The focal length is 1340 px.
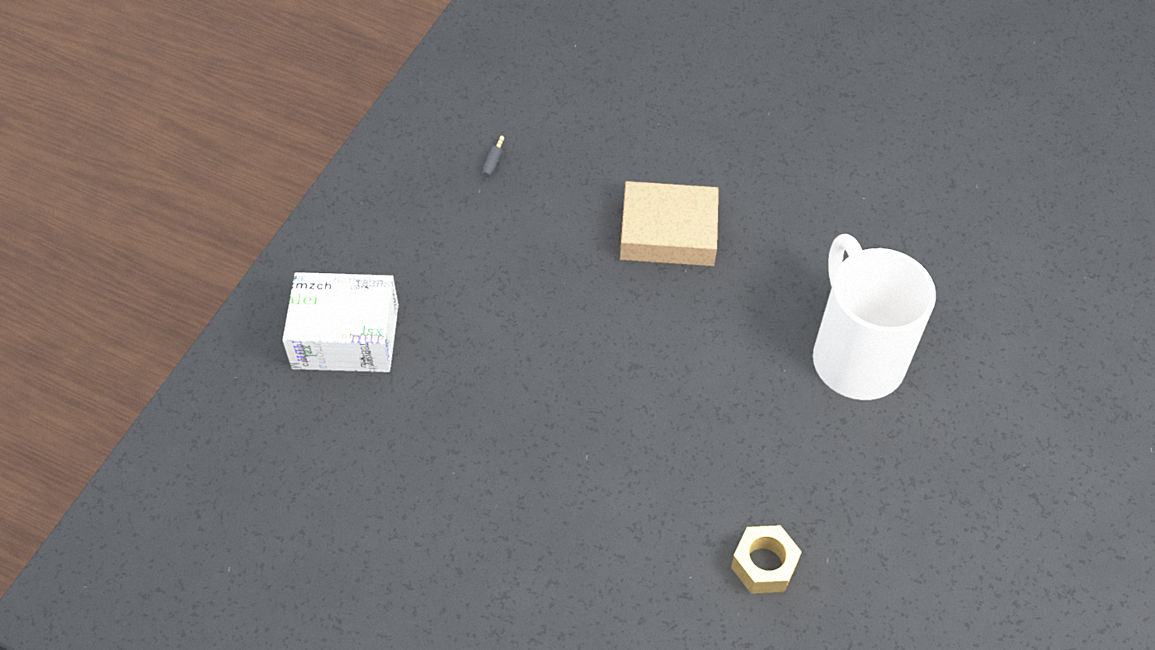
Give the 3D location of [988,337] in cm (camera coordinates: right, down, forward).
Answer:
(30.7, 1.0, 99.8)

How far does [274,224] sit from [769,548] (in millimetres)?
1282

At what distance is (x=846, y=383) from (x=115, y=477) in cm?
51.8

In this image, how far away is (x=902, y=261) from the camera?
0.928 metres

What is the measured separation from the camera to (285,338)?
0.944 meters

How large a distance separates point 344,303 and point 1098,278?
574 mm

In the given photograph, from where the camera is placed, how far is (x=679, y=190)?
104.2 cm

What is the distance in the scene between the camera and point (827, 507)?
921mm

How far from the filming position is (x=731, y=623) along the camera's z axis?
87.4 centimetres

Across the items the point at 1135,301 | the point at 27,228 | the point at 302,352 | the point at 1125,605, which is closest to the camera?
the point at 1125,605

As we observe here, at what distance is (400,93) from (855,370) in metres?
0.454

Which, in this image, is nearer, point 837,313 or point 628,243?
point 837,313

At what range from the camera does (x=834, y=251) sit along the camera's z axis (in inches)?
38.36

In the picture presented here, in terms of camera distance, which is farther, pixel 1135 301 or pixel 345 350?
pixel 1135 301

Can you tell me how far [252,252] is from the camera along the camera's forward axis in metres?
1.973

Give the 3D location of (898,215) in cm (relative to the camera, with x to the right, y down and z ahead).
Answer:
(25.5, -8.7, 106.1)

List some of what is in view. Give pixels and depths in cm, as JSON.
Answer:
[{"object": "plug", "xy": [492, 158], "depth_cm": 107.7}, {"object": "mug", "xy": [878, 301], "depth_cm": 97.5}]

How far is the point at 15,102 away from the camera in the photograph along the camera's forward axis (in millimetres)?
2130
